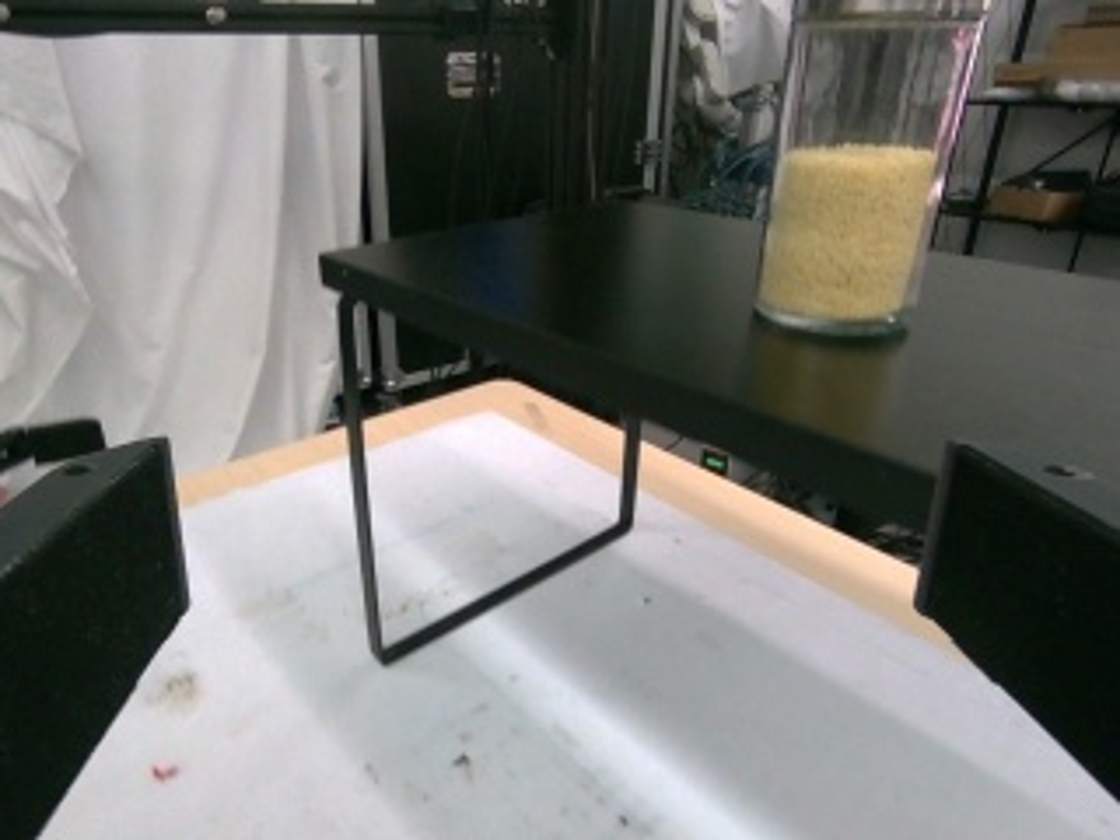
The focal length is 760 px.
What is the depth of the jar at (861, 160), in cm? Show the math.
True size ≈ 4.3 cm
Endpoints: (779, 149), (938, 172)
Apparent size = √((938 − 779)² + (172 − 149)²) = 161 px
Distance = focal length × true size ÷ apparent size = 760 × 4.3 ÷ 161 = 20.3 cm
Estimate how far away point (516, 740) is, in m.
0.36
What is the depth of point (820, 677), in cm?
39.2
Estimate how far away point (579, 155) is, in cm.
132.5
